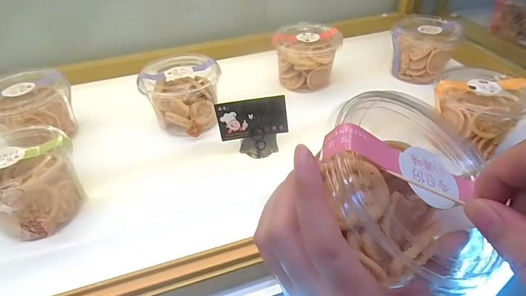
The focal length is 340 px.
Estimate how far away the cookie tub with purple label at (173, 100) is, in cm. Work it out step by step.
Opposite edges: (136, 81), (218, 81)
Real size ~ 12.4 cm
Size in the image = 218 - 136 = 82 px
Distance from the camera = focal length * real size / size in the image = 340 * 12.4 / 82 = 51.4 cm
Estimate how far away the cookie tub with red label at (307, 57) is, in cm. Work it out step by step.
Opposite edges: (272, 42), (342, 42)
Real size ~ 12.7 cm
Size in the image = 342 - 272 = 70 px
Distance from the camera = focal length * real size / size in the image = 340 * 12.7 / 70 = 61.7 cm
